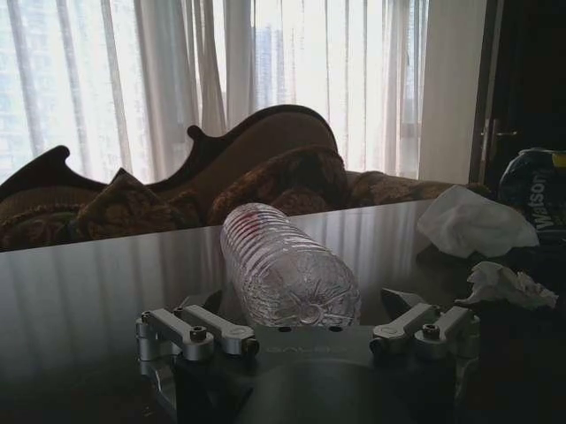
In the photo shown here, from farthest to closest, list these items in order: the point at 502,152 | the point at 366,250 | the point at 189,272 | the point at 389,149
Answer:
the point at 389,149, the point at 502,152, the point at 366,250, the point at 189,272

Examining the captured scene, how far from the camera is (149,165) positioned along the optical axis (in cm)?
210.6

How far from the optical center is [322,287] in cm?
18.2

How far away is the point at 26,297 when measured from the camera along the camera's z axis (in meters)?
0.264

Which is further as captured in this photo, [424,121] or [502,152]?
[424,121]

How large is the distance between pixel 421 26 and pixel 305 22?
3.437 ft

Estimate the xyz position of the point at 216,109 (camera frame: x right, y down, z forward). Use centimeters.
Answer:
(-42.4, -66.6, 220.1)

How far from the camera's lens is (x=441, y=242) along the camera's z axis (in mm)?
340

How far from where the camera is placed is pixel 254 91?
2.324 m

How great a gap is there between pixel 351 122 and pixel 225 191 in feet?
5.009

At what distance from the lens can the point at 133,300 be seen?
0.843ft

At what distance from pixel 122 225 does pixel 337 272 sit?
117.1cm

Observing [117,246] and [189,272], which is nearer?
[189,272]

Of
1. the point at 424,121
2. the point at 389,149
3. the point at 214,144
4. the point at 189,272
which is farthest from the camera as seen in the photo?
the point at 389,149

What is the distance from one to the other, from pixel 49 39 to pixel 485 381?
2292mm

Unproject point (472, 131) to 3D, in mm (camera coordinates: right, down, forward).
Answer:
(1115, -492, 2028)

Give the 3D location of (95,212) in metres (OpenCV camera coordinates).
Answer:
(-0.652, -0.008, 1.203)

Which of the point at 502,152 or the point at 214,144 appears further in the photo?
the point at 502,152

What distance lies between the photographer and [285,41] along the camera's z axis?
2.353 m

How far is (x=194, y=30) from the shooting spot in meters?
2.078

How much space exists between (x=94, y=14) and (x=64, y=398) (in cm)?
223.0

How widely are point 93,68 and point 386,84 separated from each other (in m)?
2.077

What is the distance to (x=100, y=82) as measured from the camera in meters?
1.911
